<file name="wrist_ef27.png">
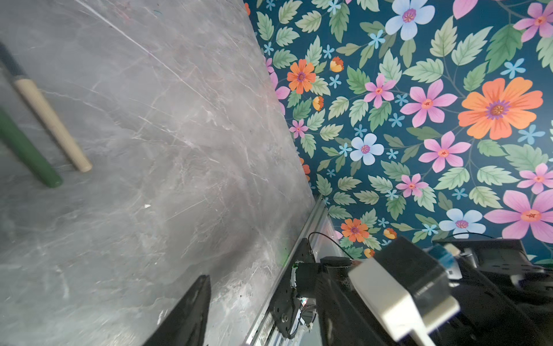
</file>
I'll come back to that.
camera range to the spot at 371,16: 18 in
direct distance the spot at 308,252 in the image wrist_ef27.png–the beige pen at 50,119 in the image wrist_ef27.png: 19 in
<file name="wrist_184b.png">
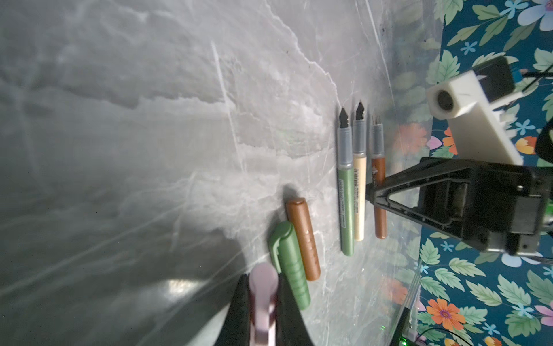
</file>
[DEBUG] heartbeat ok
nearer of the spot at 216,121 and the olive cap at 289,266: the spot at 216,121
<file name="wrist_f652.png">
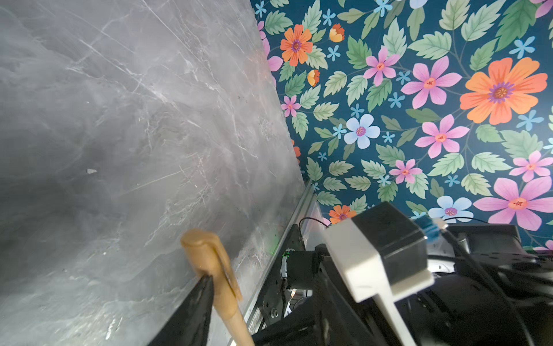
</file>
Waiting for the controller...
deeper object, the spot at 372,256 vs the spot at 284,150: the spot at 284,150
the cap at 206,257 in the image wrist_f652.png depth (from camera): 4 in
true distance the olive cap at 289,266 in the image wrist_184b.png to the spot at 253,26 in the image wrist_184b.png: 5 in
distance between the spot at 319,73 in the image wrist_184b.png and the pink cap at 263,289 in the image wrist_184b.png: 5 in
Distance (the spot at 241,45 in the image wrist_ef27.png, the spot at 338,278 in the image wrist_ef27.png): 20 in
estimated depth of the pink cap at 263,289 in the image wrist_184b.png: 3 in
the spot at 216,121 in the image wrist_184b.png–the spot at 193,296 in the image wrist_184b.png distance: 3 in
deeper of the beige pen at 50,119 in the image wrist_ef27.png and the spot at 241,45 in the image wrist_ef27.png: the spot at 241,45 in the image wrist_ef27.png
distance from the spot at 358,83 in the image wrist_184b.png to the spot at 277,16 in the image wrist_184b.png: 4 in
